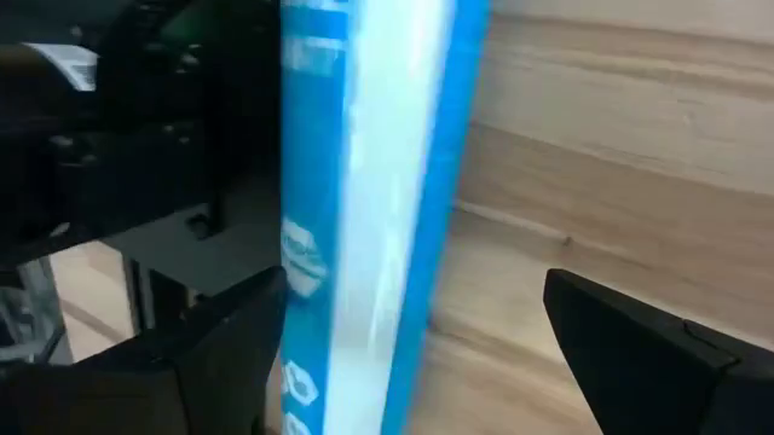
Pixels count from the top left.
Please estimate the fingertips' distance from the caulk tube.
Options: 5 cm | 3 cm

5 cm

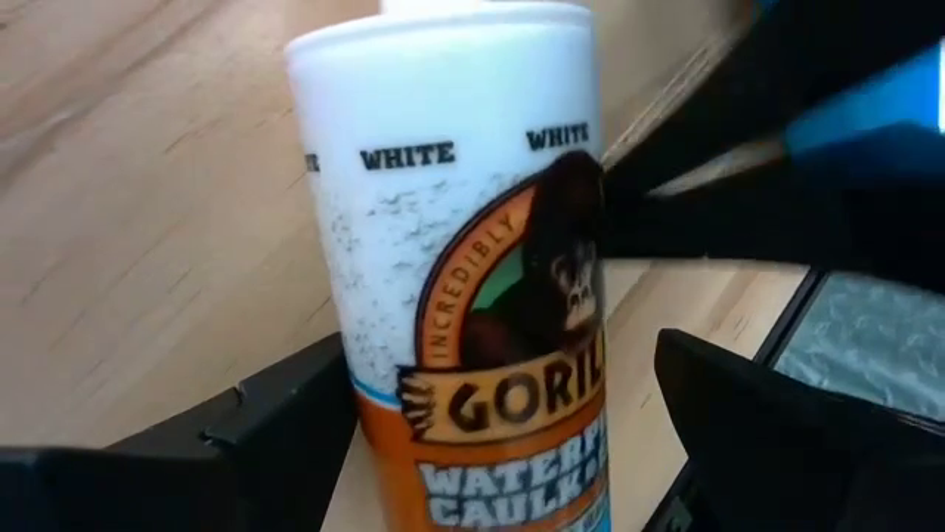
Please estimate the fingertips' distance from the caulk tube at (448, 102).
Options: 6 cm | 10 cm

6 cm

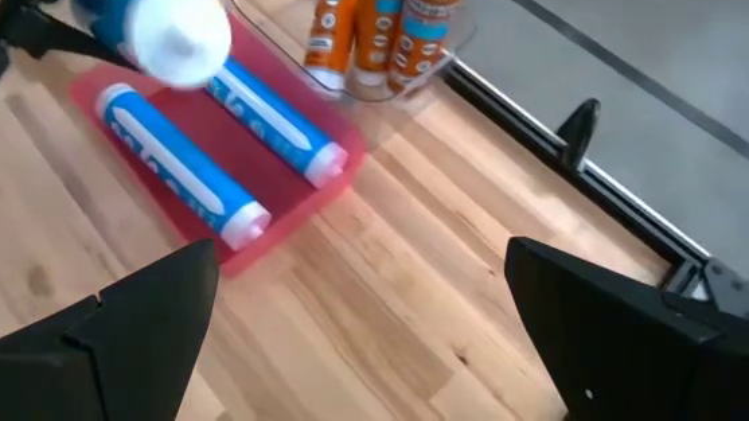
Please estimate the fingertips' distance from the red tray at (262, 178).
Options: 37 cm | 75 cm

37 cm

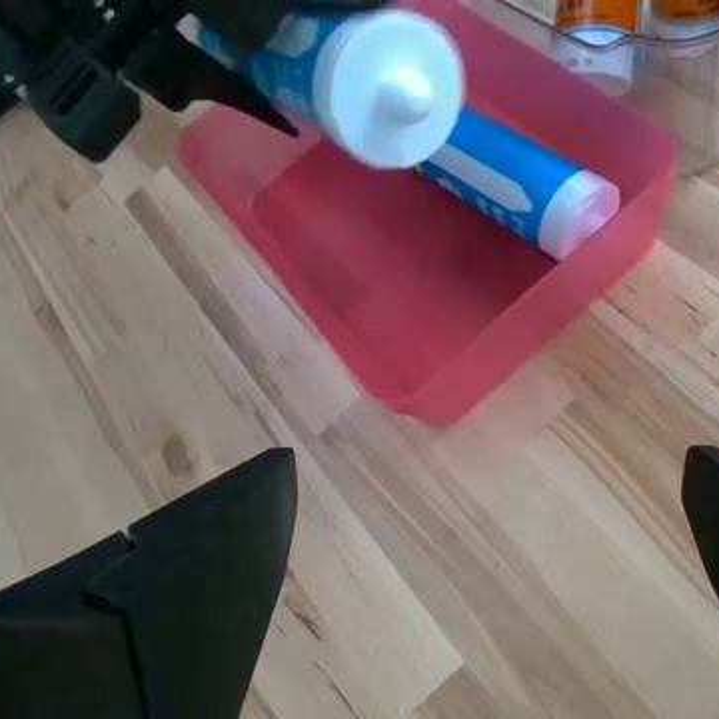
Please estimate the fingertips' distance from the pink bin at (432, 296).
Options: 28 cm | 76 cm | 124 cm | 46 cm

28 cm

